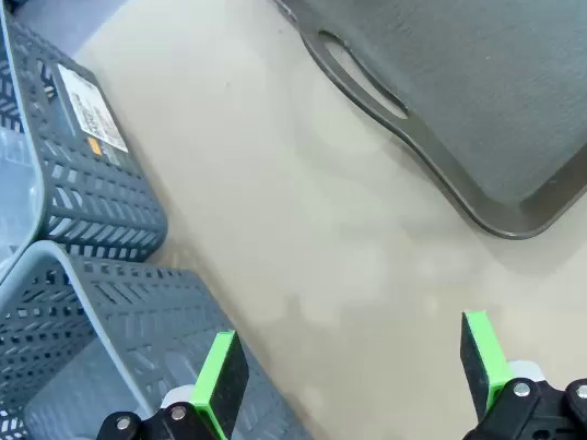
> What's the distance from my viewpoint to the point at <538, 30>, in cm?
about 21.7cm
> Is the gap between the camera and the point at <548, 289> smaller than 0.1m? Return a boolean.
false
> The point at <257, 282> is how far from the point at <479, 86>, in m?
about 0.195m
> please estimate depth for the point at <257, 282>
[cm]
about 26.1cm
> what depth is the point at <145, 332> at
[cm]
about 16.9cm
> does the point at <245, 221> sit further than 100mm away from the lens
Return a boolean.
true
